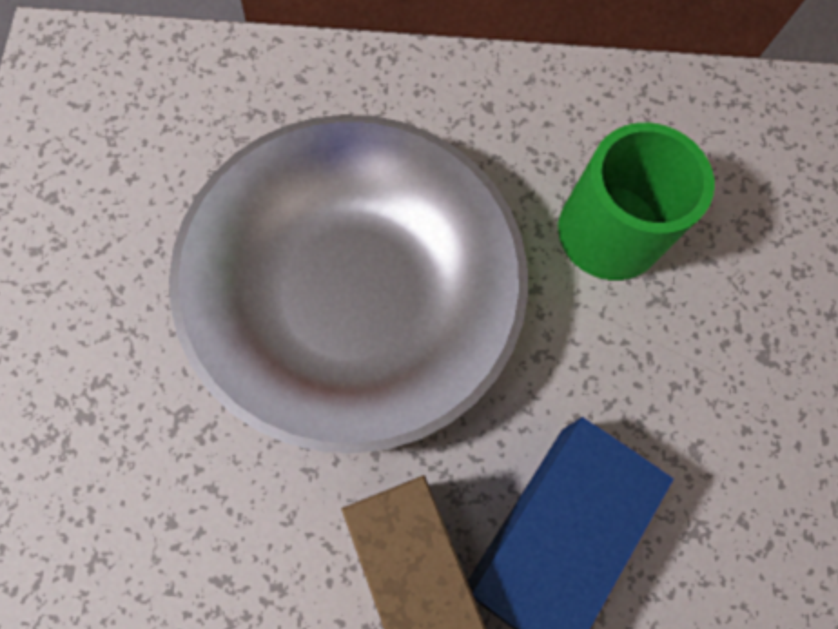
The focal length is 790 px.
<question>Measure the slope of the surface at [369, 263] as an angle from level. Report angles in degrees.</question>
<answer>Approximately 0°</answer>
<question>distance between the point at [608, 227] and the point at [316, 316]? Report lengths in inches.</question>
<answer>Approximately 4 in</answer>
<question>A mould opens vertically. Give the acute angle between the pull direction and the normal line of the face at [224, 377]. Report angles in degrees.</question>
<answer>Approximately 56°</answer>
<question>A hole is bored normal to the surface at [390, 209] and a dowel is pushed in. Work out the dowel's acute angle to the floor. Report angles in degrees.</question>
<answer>Approximately 66°</answer>
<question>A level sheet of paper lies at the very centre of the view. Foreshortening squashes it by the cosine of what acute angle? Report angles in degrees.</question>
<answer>Approximately 17°</answer>
